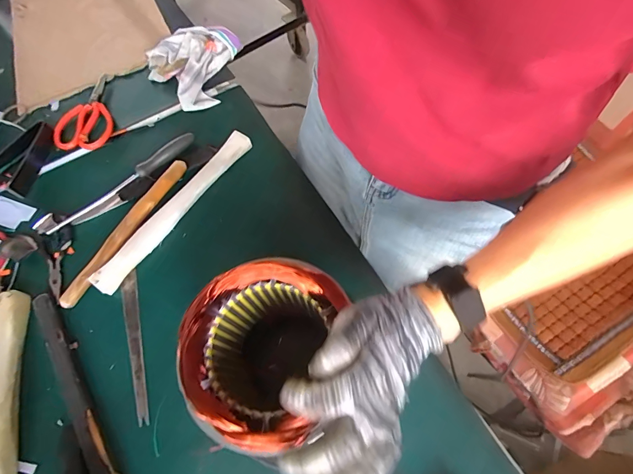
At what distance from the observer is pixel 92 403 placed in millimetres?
410

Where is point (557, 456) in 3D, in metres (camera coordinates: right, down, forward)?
(0.643, 0.586, 0.931)

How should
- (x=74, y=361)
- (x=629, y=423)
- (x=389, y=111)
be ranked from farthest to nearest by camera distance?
(x=629, y=423)
(x=74, y=361)
(x=389, y=111)

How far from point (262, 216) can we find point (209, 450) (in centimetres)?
29.3

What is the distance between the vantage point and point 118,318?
1.507 feet

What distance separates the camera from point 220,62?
0.64 m

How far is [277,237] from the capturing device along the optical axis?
18.63 inches

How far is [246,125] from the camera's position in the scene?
0.57m

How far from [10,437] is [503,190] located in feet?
1.94

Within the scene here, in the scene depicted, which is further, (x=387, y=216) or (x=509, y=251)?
(x=387, y=216)

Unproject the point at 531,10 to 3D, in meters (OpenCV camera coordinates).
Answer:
(0.106, -0.112, 0.172)

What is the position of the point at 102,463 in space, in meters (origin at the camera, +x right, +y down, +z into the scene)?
(-0.228, 0.242, 0.372)

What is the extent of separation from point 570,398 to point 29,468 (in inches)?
29.36

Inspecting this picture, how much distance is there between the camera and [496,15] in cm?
18.6

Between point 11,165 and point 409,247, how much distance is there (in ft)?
2.02

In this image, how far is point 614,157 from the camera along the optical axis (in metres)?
0.25

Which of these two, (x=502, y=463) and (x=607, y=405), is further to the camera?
(x=607, y=405)

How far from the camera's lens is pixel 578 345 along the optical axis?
599mm

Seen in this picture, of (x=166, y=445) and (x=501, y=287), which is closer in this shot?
(x=501, y=287)

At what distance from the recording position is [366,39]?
0.26 metres

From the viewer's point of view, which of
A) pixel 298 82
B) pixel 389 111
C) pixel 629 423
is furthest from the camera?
pixel 298 82

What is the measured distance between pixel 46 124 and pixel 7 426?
43.1 cm

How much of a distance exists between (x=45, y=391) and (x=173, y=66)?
0.55m
